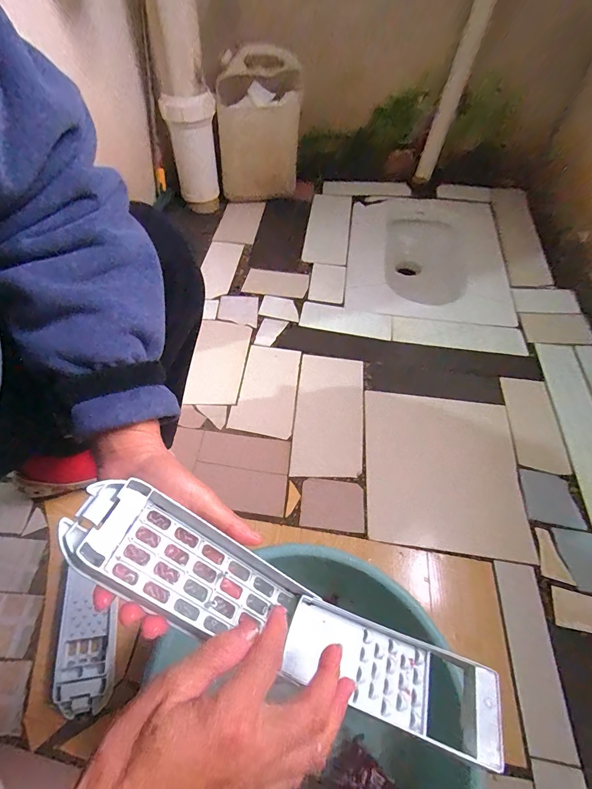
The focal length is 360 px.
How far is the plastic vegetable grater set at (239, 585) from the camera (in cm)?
25.9
